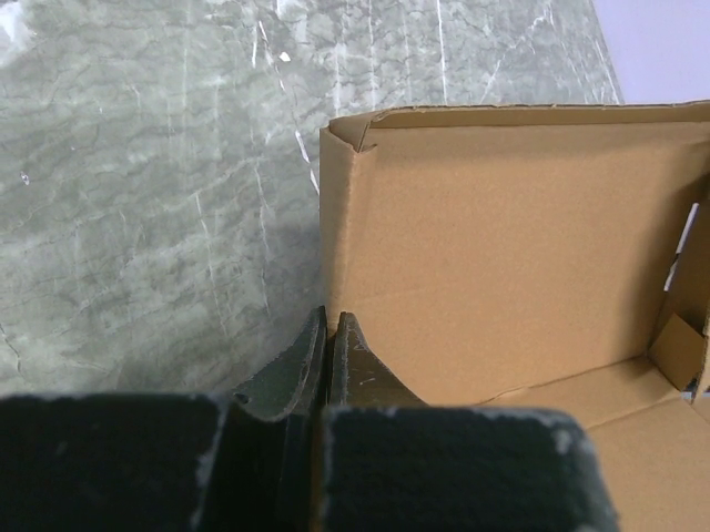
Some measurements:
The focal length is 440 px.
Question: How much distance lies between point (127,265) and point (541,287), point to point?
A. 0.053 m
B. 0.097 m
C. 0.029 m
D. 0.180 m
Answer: D. 0.180 m

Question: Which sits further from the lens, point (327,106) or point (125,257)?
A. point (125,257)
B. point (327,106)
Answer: B. point (327,106)

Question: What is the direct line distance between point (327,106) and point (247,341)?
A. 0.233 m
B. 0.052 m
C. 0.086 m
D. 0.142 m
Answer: D. 0.142 m

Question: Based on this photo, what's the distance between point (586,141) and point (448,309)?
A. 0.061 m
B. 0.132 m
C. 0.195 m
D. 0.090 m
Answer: D. 0.090 m

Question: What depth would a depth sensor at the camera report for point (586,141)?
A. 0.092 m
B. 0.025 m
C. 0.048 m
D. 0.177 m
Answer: D. 0.177 m

